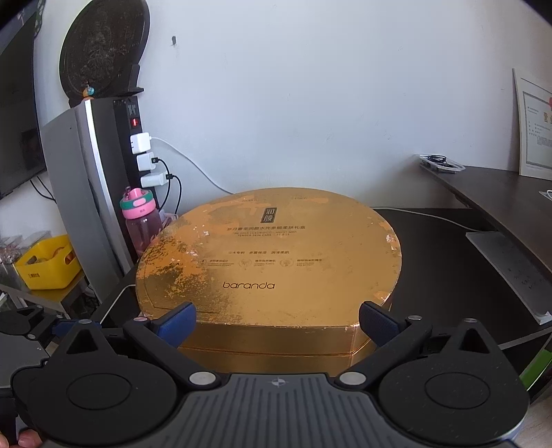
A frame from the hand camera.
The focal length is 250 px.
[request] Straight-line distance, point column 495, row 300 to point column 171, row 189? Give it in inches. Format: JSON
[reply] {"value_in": 31.7}
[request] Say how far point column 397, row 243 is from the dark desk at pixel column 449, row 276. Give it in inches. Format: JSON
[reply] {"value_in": 6.9}
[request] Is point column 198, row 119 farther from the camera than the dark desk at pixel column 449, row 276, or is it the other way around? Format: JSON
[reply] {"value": "point column 198, row 119"}
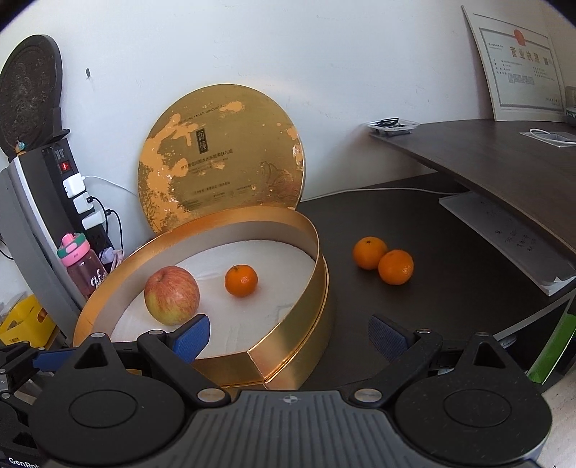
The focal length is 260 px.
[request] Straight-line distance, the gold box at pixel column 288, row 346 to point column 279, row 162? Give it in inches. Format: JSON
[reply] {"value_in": 13.3}
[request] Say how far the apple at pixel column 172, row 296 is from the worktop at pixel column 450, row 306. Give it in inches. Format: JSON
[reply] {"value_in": 13.0}
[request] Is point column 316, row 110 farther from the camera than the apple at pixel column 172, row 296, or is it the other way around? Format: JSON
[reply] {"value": "point column 316, row 110"}
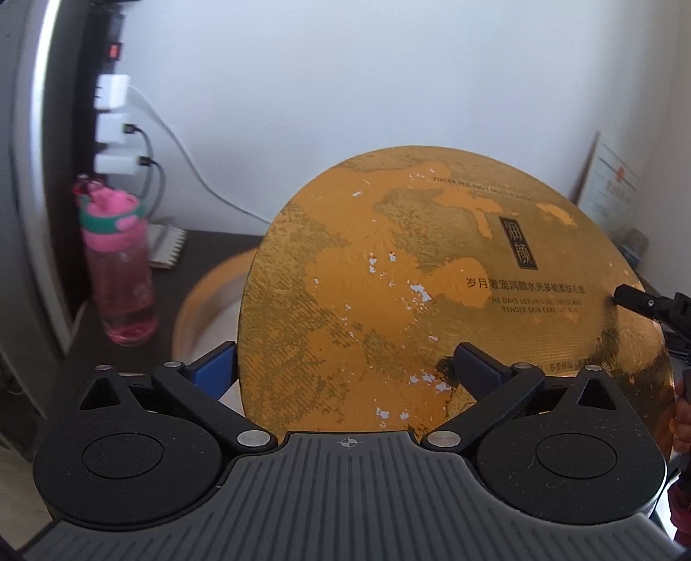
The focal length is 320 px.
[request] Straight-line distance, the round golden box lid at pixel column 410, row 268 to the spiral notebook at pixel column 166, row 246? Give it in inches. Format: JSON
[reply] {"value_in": 16.9}
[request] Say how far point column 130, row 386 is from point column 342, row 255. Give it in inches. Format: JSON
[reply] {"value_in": 4.5}
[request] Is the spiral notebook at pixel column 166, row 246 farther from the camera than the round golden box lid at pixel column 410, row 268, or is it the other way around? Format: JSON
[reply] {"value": "spiral notebook"}
